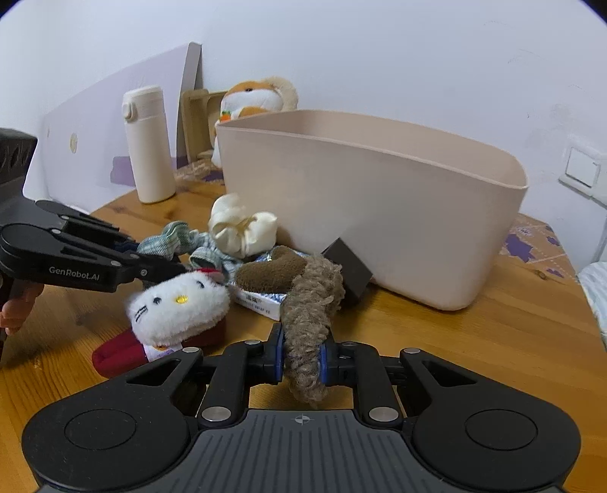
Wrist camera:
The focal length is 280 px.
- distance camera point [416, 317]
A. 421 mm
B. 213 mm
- B
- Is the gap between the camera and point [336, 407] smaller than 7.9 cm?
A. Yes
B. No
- B
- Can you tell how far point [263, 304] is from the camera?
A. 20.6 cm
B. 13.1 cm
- A
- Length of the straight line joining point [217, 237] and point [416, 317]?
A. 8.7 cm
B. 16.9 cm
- B
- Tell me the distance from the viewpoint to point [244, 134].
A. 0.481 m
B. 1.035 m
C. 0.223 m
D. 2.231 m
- C
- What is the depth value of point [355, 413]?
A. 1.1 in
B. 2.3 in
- B
